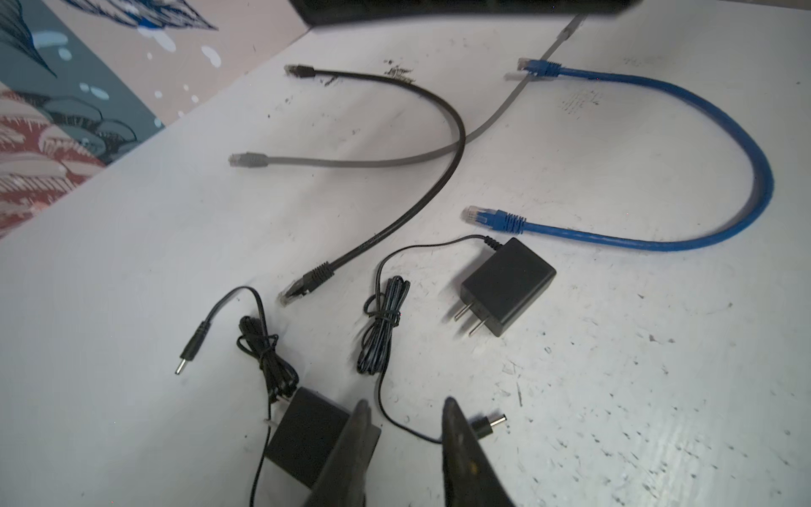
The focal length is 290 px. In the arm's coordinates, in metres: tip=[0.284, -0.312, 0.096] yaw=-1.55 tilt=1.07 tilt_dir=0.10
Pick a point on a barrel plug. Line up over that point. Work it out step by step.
Barrel plug: at (493, 423)
Going straight down, the gripper lands at: (423, 430)
Gap right in the picture ≈ 0.040 m
Gap up in the picture ≈ 0.001 m
Picture right, in the arm's axes = (cos(yaw), sin(yaw)) = (cos(-1.55), sin(-1.55)) = (0.021, -1.000)
Picture up, in the arm's axes = (-sin(yaw), cos(yaw)) = (1.000, 0.021)
Move = gap right · picture right + gap up · picture up = 0.040 · (0.021, -1.000) + 0.001 · (1.000, 0.021) = (0.002, -0.040) m
Target = tip + move = (0.284, -0.312) + (0.002, -0.040) = (0.286, -0.352) m
Length of the move = √(0.002² + (-0.040)²) = 0.040 m
Lined up to begin with (within 0.02 m)? 0.040 ≥ 0.02, so no
